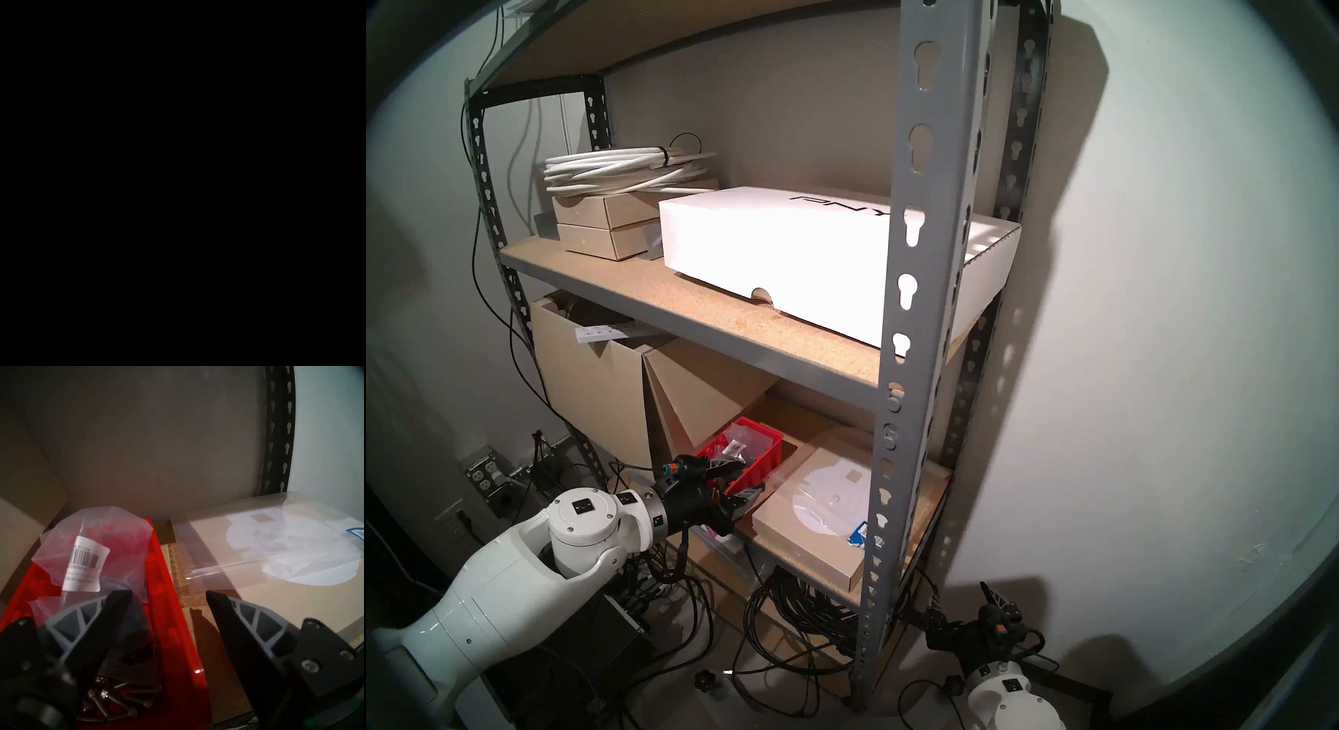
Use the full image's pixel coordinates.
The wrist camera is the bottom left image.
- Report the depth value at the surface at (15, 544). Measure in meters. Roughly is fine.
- 0.11 meters.
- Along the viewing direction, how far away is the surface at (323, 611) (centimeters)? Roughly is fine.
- 11 centimeters.
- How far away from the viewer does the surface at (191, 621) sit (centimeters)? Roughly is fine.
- 16 centimeters.
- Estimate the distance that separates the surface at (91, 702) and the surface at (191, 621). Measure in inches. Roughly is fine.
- 4 inches.
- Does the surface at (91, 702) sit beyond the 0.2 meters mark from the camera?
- No.
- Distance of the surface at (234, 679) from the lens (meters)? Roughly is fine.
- 0.12 meters.
